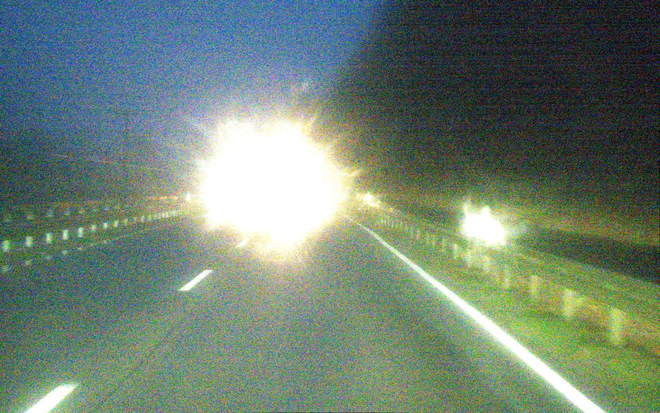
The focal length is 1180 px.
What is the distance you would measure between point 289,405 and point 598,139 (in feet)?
58.9

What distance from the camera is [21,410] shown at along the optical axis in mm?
7441

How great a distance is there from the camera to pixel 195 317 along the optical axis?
12660 mm

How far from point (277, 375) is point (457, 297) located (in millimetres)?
7429

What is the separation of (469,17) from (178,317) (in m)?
27.1

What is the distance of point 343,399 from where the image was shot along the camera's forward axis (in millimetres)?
8150

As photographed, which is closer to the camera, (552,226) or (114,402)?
(114,402)

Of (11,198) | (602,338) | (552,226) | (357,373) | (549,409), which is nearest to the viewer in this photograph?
(549,409)

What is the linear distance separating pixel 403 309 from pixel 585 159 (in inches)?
417

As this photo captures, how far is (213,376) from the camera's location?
9.14 m

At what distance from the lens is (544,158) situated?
29991 millimetres

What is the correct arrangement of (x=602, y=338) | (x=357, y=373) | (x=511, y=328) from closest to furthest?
(x=357, y=373), (x=602, y=338), (x=511, y=328)

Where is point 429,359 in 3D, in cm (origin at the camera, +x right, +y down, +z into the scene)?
(88, 135, 1018)

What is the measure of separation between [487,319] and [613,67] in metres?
13.4

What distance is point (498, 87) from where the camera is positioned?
136 ft

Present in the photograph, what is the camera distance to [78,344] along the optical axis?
10485 mm

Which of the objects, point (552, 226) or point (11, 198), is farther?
point (552, 226)

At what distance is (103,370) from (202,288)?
6.98 meters

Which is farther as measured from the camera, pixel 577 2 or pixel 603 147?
pixel 577 2

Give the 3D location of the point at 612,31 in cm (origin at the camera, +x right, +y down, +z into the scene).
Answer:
(632, -377, 2620)

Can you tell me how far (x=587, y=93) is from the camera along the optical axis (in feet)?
90.1

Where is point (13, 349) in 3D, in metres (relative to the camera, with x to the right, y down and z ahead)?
(-2.75, 1.28, 10.30)

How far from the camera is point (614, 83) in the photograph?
81.2ft
